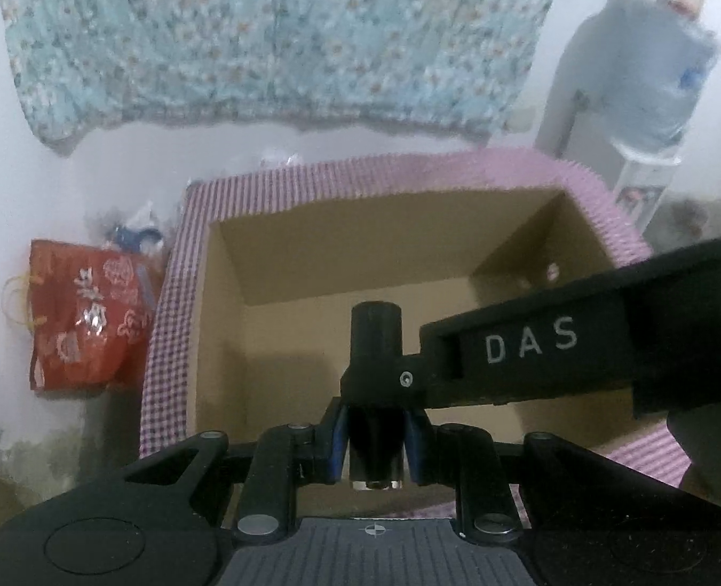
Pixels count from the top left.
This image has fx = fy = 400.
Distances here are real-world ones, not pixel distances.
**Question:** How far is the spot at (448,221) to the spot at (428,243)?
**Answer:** around 1.1 inches

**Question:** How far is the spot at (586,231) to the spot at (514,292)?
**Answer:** around 4.1 inches

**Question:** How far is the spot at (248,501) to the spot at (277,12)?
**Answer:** around 33.5 inches

